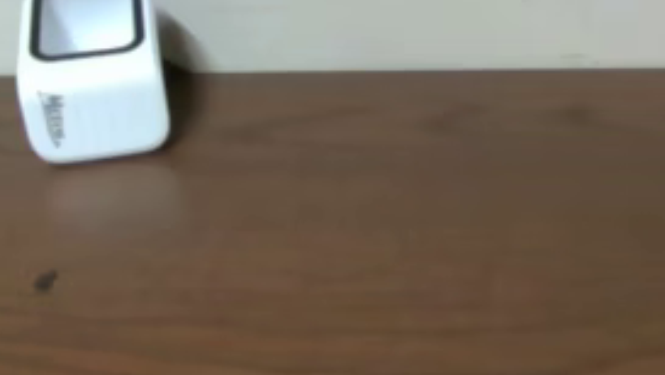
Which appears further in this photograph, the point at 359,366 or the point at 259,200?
the point at 259,200

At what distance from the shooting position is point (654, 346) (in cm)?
33.7

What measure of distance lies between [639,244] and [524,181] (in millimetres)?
83

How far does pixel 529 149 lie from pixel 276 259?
184 mm

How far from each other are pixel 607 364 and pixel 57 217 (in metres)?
0.309

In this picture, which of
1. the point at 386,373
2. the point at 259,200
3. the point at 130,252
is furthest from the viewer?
the point at 259,200

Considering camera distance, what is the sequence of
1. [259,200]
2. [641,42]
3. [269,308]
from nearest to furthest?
1. [269,308]
2. [259,200]
3. [641,42]

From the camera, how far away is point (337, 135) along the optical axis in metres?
0.526

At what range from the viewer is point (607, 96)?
552mm

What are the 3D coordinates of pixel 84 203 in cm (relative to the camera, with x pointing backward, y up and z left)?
(-47.1, -1.0, 14.6)

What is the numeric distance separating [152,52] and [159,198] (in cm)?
9.3

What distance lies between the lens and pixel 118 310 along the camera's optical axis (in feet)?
1.256

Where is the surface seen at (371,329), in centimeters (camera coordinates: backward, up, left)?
(-35.9, -6.5, -1.8)

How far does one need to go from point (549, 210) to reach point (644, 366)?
12.3 cm

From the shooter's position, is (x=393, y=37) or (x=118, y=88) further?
(x=393, y=37)

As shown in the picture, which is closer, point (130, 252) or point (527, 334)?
point (527, 334)

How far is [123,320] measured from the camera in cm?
37.7

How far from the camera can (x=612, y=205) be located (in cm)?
43.3

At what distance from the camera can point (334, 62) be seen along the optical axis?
2.011 feet

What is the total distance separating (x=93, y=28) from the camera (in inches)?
20.67

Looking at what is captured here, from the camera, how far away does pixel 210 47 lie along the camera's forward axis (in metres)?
0.620

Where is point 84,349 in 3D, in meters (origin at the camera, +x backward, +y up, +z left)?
(-0.360, -0.073, 0.112)

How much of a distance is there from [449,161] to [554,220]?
8.6cm
